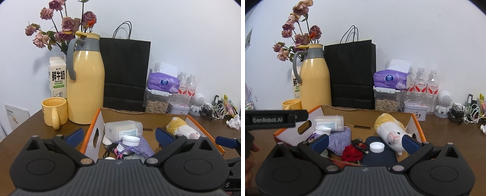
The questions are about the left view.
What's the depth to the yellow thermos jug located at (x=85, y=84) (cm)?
About 33.8 cm.

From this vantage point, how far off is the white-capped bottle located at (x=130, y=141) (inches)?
About 9.1 in.

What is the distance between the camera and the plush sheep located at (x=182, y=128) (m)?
About 0.270 m.

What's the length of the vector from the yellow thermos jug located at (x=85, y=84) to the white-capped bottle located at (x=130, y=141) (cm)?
About 21.7 cm.

